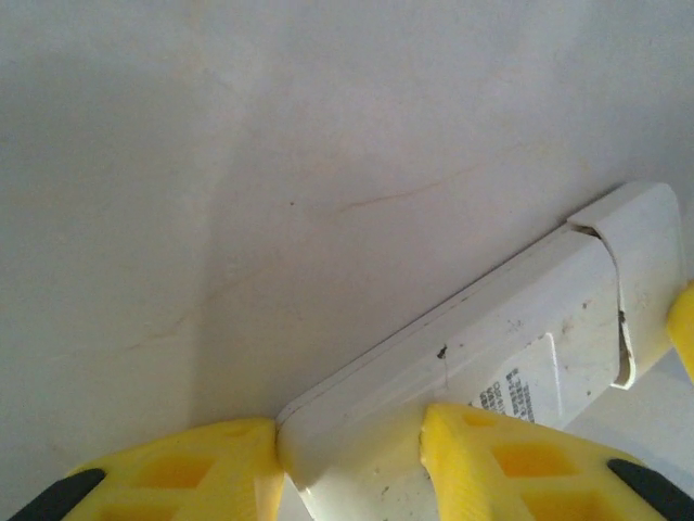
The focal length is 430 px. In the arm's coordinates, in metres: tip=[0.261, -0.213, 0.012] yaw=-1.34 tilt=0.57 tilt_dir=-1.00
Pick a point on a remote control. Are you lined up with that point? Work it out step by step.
Remote control: pixel (510, 337)
Spot straight below the gripper: (354, 418)
Gap right in the image: about 0.033 m
Gap up in the image: about 0.017 m
Image right, in the arm's axes = (cos(yaw), sin(yaw)) = (cos(-1.34), sin(-1.34)) = (0.229, -0.973)
Image up, in the arm's axes = (-sin(yaw), cos(yaw)) = (0.973, 0.229)
Move = gap right * image right + gap up * image up = 0.033 * (0.229, -0.973) + 0.017 * (0.973, 0.229) = (0.024, -0.028) m
New position = tip + move = (0.261, -0.213) + (0.024, -0.028) = (0.285, -0.241) m
Distance to move = sqrt(0.024^2 + (-0.028)^2) = 0.037 m
Lined up (within 0.02 m)? 0.037 >= 0.02, so no
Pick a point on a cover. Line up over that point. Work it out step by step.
Cover: pixel (640, 261)
Spot straight below the gripper: (354, 418)
Gap right in the image: about 0.082 m
Gap up in the image: about 0.026 m
Image right, in the arm's axes = (cos(yaw), sin(yaw)) = (cos(-1.34), sin(-1.34)) = (0.229, -0.973)
Image up, in the arm's axes = (-sin(yaw), cos(yaw)) = (0.973, 0.229)
Move = gap right * image right + gap up * image up = 0.082 * (0.229, -0.973) + 0.026 * (0.973, 0.229) = (0.044, -0.074) m
New position = tip + move = (0.261, -0.213) + (0.044, -0.074) = (0.305, -0.287) m
Distance to move = sqrt(0.044^2 + (-0.074)^2) = 0.086 m
Lined up to begin with (within 0.02 m)? 0.086 >= 0.02, so no
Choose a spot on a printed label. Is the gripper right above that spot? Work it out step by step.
Printed label: pixel (521, 393)
Spot straight below the gripper: (354, 418)
Gap right in the image: about 0.036 m
Gap up in the image: about 0.002 m
Image right, in the arm's axes = (cos(yaw), sin(yaw)) = (cos(-1.34), sin(-1.34)) = (0.229, -0.973)
Image up, in the arm's axes = (-sin(yaw), cos(yaw)) = (0.973, 0.229)
Move = gap right * image right + gap up * image up = 0.036 * (0.229, -0.973) + 0.002 * (0.973, 0.229) = (0.010, -0.035) m
New position = tip + move = (0.261, -0.213) + (0.010, -0.035) = (0.271, -0.248) m
Distance to move = sqrt(0.010^2 + (-0.035)^2) = 0.036 m
Lined up (within 0.02 m)? 0.036 >= 0.02, so no
